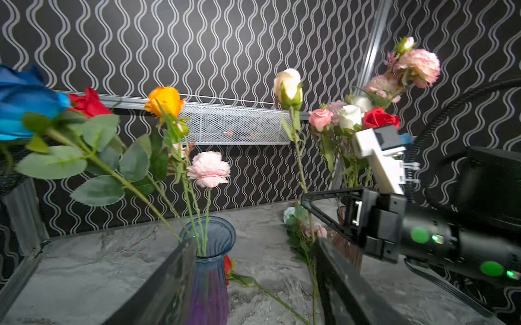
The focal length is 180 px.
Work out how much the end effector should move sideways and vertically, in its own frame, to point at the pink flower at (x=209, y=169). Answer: left: 3.2 in, then down: 3.4 in
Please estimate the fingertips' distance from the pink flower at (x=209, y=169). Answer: 9.9 in
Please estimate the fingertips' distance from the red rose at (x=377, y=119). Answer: 14.4 in
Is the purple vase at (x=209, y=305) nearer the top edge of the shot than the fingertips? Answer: no
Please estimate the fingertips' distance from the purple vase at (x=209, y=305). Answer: 13.4 in
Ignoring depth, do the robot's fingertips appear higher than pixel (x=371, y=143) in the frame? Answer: no
